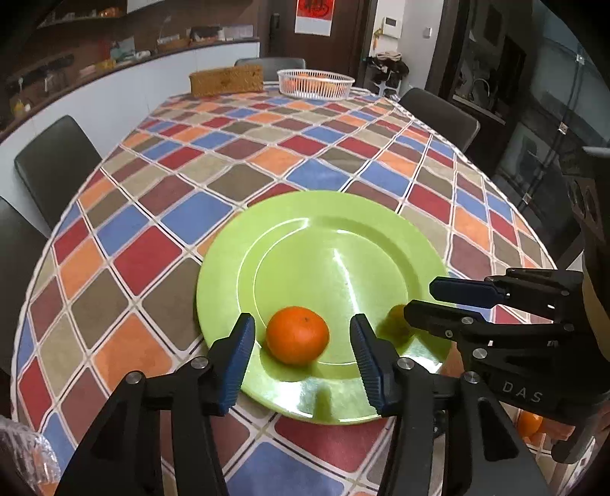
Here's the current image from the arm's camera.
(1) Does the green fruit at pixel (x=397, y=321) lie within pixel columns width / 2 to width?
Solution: Yes.
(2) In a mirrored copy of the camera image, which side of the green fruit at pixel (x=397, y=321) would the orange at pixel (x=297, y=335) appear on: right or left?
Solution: Right.
